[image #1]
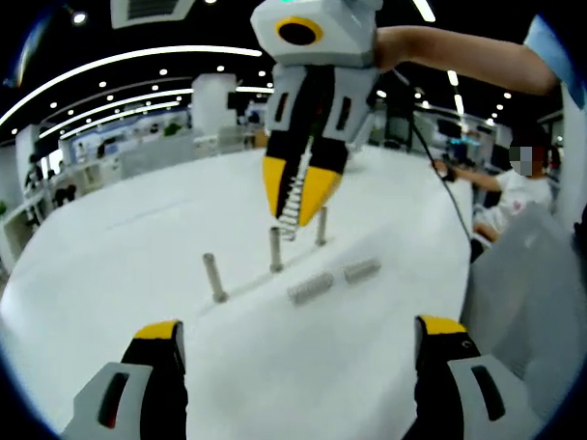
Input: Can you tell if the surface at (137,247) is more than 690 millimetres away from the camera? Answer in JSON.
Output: {"estimate": false}
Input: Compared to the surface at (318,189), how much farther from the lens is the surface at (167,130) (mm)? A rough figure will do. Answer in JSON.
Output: {"estimate_mm": 2240}
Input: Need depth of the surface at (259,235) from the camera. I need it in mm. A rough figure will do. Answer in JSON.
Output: {"estimate_mm": 321}
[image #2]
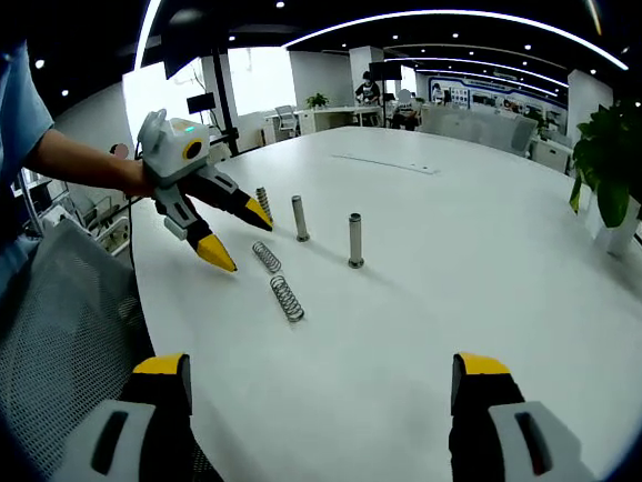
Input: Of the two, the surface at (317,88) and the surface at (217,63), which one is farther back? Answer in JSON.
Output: {"estimate": "surface at (317,88)"}
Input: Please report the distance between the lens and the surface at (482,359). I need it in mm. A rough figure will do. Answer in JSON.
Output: {"estimate_mm": 78}
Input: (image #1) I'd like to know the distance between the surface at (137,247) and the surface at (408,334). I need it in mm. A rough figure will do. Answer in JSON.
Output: {"estimate_mm": 406}
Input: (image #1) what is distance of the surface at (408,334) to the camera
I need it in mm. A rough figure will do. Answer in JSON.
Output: {"estimate_mm": 156}
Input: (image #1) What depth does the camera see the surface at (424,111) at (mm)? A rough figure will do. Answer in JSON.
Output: {"estimate_mm": 3937}
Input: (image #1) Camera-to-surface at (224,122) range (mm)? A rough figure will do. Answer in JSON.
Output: {"estimate_mm": 4486}
